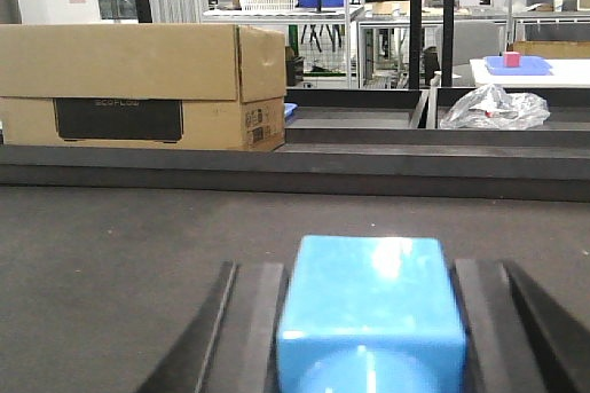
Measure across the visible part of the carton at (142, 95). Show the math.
Actual span ≈ 21.6 cm
Edge pixels: (142, 24), (142, 147)
Apparent span = 147 − 24 = 123 px
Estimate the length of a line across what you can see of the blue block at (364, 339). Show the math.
Actual span ≈ 2.8 cm
Edge pixels: (277, 339), (465, 339)
Apparent span = 465 − 277 = 188 px
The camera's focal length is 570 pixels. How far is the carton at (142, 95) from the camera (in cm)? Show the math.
Distance from the camera = focal length × actual span / apparent span = 570 × 21.6 / 123 = 100.1 cm
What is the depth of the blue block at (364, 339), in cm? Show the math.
Distance from the camera = focal length × actual span / apparent span = 570 × 2.8 / 188 = 8.5 cm
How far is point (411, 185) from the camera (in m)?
0.96
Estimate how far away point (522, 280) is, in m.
0.10
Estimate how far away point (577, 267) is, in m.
0.73
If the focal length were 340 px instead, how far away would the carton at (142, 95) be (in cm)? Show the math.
Distance from the camera = focal length × actual span / apparent span = 340 × 21.6 / 123 = 59.7 cm
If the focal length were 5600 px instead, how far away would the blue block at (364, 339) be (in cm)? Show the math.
Distance from the camera = focal length × actual span / apparent span = 5600 × 2.8 / 188 = 83.4 cm
